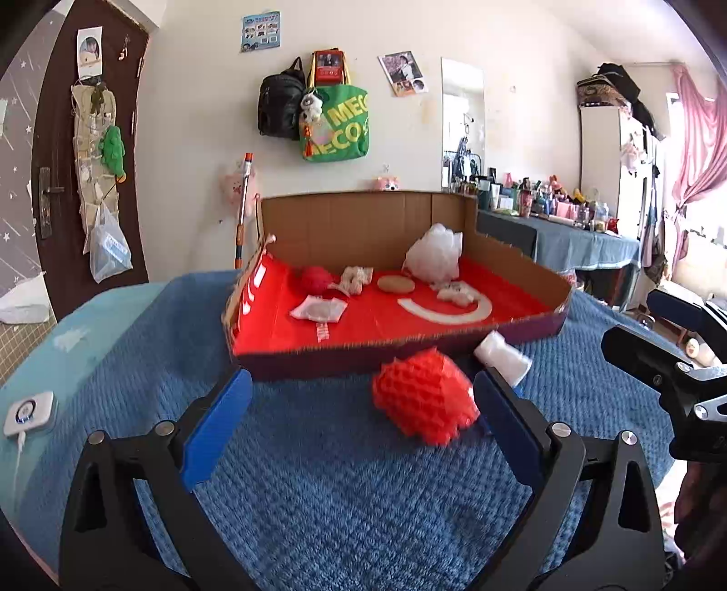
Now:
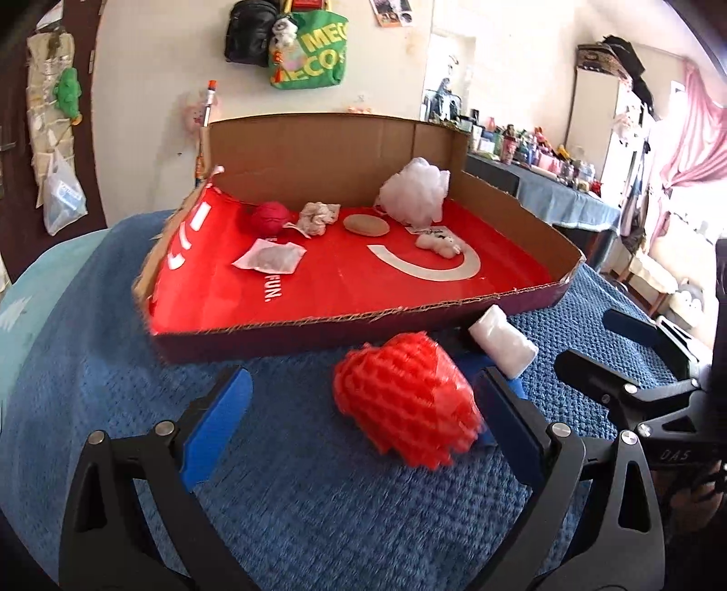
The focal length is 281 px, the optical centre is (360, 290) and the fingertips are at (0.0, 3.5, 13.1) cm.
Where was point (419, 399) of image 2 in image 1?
[431, 389]
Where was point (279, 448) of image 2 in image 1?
[329, 437]
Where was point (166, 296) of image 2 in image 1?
[242, 331]
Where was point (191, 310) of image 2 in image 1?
[260, 343]
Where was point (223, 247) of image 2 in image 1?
[279, 302]
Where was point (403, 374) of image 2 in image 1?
[420, 373]
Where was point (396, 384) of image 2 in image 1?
[414, 380]
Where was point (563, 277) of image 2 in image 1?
[558, 307]
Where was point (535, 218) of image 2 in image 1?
[535, 263]
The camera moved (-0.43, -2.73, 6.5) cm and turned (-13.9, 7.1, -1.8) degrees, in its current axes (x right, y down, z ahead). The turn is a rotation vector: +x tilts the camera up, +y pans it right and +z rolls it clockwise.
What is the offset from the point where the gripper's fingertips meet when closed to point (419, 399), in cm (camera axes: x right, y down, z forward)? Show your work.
Same point in image 1: (431, 389)
Lens distortion: small
Without the rotation = (431, 389) rotated by (13.9, -7.1, 1.8) degrees = (390, 317)
Disparity in y = 317 − 399 = -82 px
Pixels from centre = 317 − 290 = 27 px
Depth = (focal length × move down − pixels from centre × move ahead) / disparity = (281 × (-2.73) − 27 × 6.5) / (-82) = (-767.13 − 175.5) / (-82) = -942.63 / (-82) = 11.5 cm
Right of the camera ≈ 2.6 cm
Down from the camera ≈ 4.8 cm
Offset = (right, down, depth) − fingertips = (2.6, 4.8, 11.5) − (0.0, 3.5, 13.1) = (2.6, 1.3, -1.6) cm
Would the fingertips close on that exact spot? maybe
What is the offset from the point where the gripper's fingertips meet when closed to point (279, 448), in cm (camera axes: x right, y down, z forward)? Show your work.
Same point in image 1: (329, 437)
Lens distortion: noticeable, but triangulation still works here
Without the rotation = (329, 437) rotated by (13.9, -7.1, 1.8) degrees = (294, 359)
Disparity in y = 359 − 448 = -89 px
Pixels from centre = 359 − 290 = 69 px
Depth = (focal length × move down − pixels from centre × move ahead) / disparity = (281 × (-2.73) − 69 × 6.5) / (-89) = (-767.13 − 448.5) / (-89) = -1215.63 / (-89) = 13.7 cm
Right of the camera ≈ -4.6 cm
Down from the camera ≈ 9.0 cm
Offset = (right, down, depth) − fingertips = (-4.6, 9.0, 13.7) − (0.0, 3.5, 13.1) = (-4.6, 5.5, 0.6) cm
Would the fingertips close on that exact spot? no
